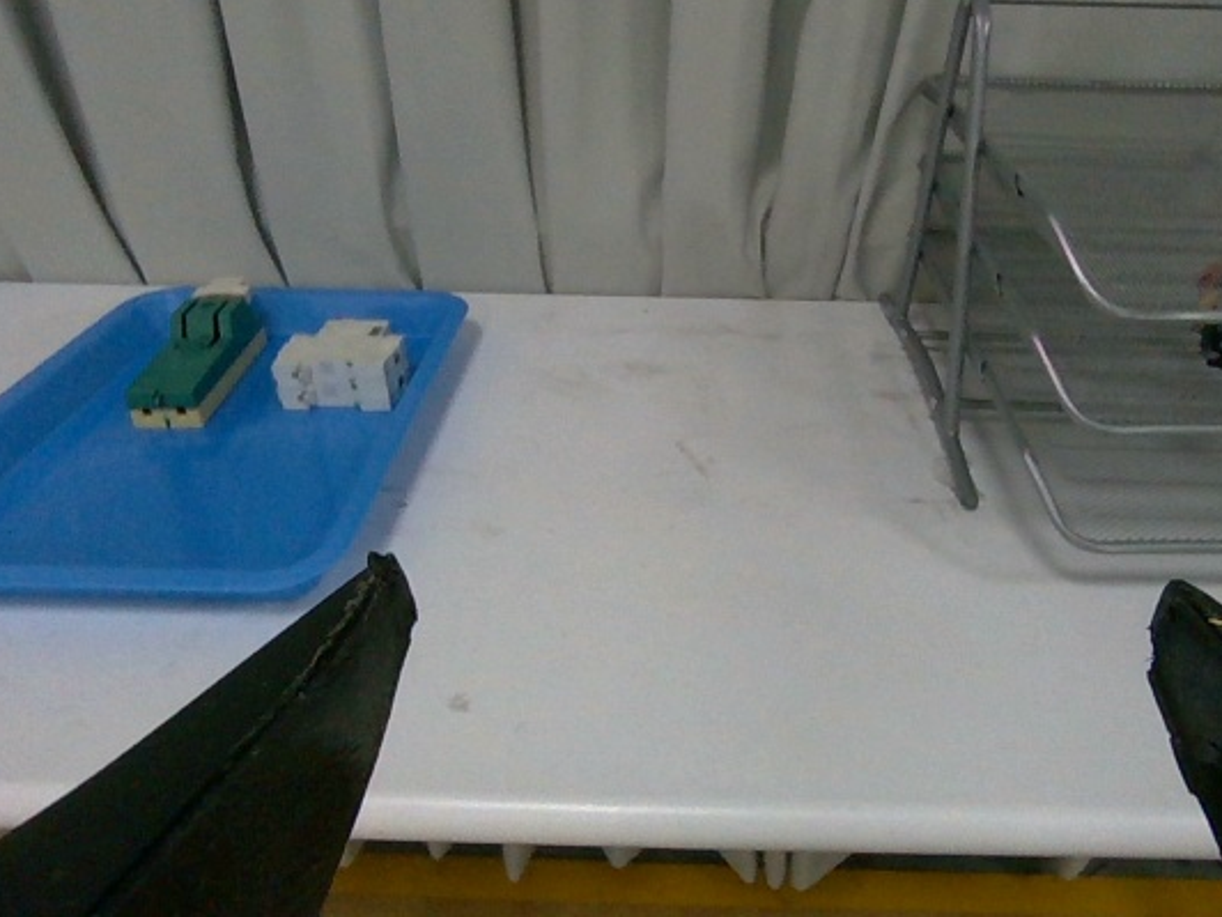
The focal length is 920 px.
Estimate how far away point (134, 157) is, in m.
0.684
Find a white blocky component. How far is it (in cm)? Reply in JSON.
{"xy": [343, 368], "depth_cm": 58.5}
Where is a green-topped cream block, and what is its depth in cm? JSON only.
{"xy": [194, 359], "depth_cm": 59.8}
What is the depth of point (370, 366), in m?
0.583
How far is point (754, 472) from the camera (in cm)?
56.0
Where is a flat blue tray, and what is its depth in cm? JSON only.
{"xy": [88, 481], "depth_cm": 54.4}
